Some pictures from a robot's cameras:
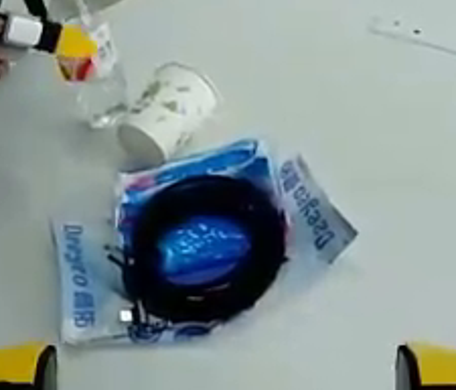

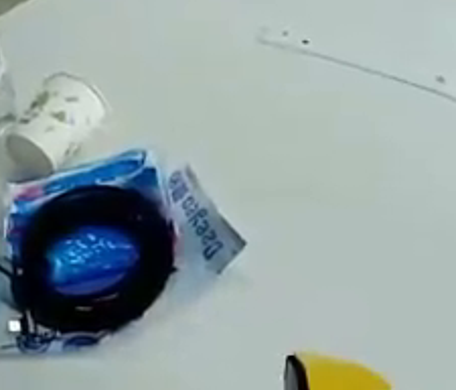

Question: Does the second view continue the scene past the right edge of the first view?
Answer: yes

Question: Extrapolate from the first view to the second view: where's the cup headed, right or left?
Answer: left

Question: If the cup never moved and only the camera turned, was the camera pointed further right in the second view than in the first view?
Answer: yes

